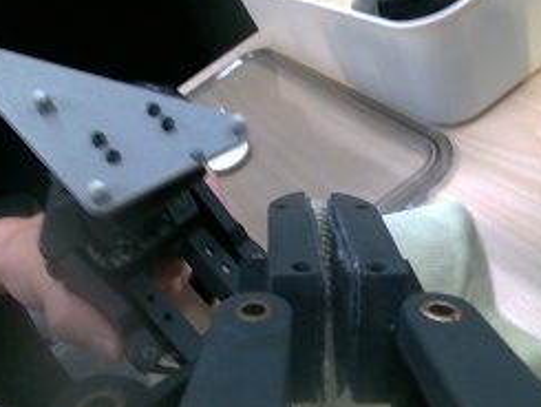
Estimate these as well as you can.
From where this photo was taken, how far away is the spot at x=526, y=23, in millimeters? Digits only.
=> 258
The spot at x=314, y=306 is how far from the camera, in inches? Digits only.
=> 2.9
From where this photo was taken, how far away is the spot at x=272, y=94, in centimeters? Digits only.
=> 41.5
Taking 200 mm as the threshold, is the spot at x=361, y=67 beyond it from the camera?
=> Yes
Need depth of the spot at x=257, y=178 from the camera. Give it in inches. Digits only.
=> 13.4
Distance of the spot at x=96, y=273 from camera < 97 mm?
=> No
